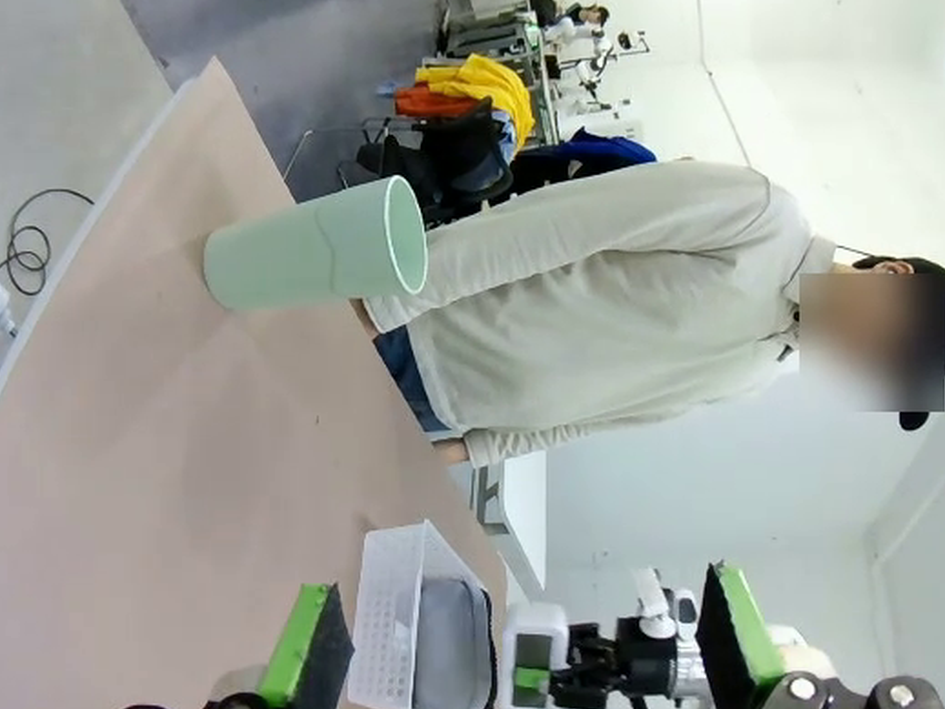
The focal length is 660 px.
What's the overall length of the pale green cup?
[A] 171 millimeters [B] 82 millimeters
[A]
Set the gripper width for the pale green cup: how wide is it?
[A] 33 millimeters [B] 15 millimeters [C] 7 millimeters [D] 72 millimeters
[D]
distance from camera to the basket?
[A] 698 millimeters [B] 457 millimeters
[A]
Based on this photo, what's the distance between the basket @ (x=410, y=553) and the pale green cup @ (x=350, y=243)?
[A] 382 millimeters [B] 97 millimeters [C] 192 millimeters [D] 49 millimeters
[A]
